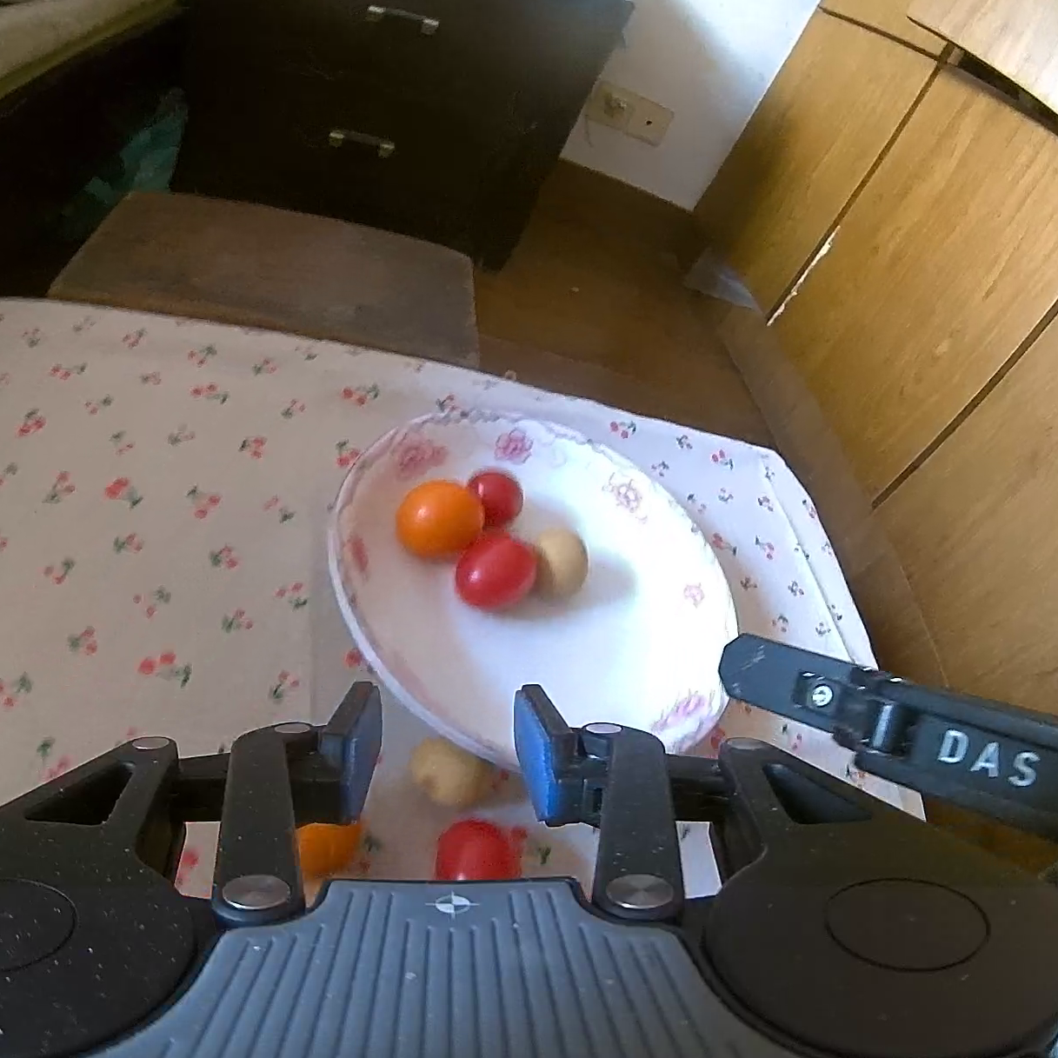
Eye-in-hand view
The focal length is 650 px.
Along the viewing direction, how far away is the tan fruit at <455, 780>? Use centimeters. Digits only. 21.2
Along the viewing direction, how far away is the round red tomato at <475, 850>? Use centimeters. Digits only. 19.6
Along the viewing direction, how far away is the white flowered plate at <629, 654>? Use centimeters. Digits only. 28.7
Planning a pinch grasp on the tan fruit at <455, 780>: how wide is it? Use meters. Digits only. 0.029
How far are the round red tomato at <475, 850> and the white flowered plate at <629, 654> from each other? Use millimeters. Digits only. 127
